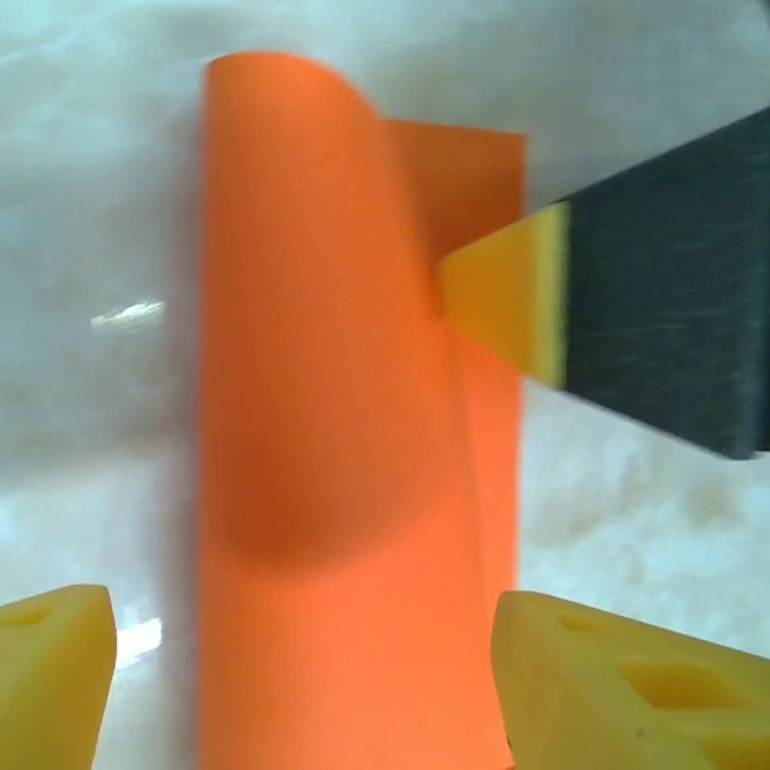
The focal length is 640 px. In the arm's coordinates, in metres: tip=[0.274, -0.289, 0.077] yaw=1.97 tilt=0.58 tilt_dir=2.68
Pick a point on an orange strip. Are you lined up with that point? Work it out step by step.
Orange strip: pixel (345, 595)
Spot straight below the gripper: (207, 529)
Error right in the image ≈ 0.025 m
Error up in the image ≈ -0.013 m
Image right, in the arm's axes = (cos(yaw), sin(yaw)) = (cos(1.97), sin(1.97)) = (-0.389, 0.921)
Image up, in the arm's axes = (-sin(yaw), cos(yaw)) = (-0.921, -0.389)
Move = error right × image right + error up × image up = 0.025 × (-0.389, 0.921) + (-0.013) × (-0.921, -0.389) = (0.002, 0.028) m
New position = tip + move = (0.274, -0.289) + (0.002, 0.028) = (0.276, -0.261) m
Length of the move = √(0.002² + 0.028²) = 0.028 m
Lined up (within 0.02 m)? 0.028 ≥ 0.02, so no
